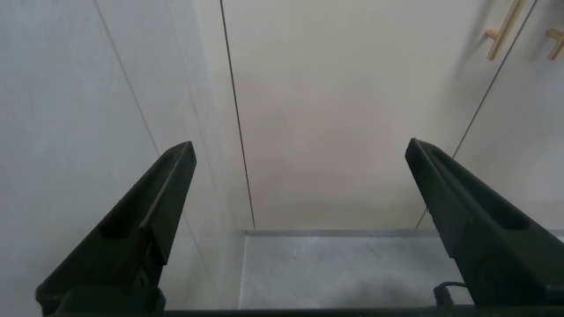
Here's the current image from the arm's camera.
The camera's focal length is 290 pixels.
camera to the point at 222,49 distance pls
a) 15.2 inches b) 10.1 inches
a
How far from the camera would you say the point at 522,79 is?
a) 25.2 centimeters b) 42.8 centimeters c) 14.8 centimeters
b
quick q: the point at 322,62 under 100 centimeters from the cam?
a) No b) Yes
b
